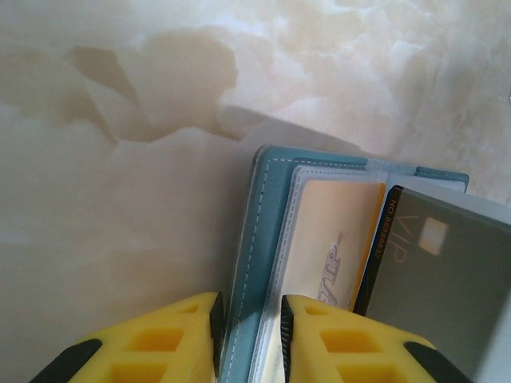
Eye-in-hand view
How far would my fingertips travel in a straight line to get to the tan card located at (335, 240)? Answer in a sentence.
Distance from the claw tips to the tan card located at (335, 240) is estimated at 38mm.
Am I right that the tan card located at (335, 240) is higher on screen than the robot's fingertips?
Yes.
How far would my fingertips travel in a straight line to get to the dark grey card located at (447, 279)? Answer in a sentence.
Distance from the claw tips to the dark grey card located at (447, 279) is estimated at 60mm.
